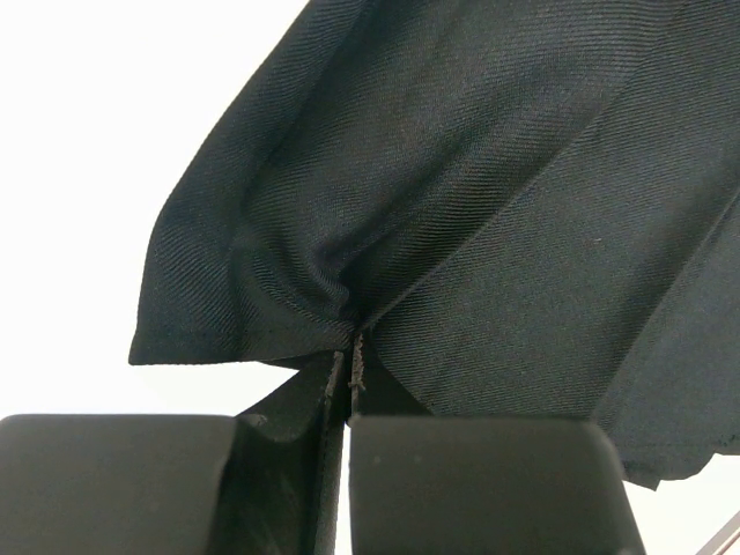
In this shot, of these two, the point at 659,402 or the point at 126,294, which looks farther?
the point at 659,402

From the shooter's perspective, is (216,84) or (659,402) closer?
(216,84)

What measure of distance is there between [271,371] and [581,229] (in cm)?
11.5

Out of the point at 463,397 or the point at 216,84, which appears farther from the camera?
the point at 463,397

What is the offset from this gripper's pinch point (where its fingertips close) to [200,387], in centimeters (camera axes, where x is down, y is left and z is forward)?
(1.9, 5.1, 0.4)

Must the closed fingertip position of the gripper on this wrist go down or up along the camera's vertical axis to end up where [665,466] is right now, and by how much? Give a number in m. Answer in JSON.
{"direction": "down", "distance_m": 0.078}

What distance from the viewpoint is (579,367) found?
171mm

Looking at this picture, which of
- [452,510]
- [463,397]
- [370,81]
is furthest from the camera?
[463,397]

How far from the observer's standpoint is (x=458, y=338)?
0.150 m

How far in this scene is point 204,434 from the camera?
0.033m

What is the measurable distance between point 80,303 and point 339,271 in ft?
0.255

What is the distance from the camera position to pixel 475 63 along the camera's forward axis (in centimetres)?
11.3

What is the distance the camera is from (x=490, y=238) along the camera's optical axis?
13.9 cm

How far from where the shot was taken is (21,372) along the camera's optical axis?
0.444 feet

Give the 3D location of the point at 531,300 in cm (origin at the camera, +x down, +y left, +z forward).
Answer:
(0.6, -5.4, 15.3)

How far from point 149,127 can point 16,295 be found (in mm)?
61

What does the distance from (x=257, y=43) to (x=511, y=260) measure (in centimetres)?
9.9

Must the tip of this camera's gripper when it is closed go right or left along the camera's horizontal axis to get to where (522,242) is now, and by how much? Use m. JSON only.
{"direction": "right", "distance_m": 0.054}

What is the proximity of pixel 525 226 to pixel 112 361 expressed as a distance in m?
0.136

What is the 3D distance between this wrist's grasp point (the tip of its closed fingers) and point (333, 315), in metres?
0.020

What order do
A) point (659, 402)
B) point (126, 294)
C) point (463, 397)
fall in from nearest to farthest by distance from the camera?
point (126, 294), point (463, 397), point (659, 402)

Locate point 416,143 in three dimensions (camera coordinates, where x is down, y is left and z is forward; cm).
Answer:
(-3.6, -1.2, 11.8)

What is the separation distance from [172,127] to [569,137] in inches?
4.46

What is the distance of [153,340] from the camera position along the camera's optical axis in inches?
4.57

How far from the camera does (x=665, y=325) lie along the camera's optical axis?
0.177 m

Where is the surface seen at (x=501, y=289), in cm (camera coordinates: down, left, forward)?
(0.3, -4.3, 14.8)

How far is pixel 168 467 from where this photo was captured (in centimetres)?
3.2
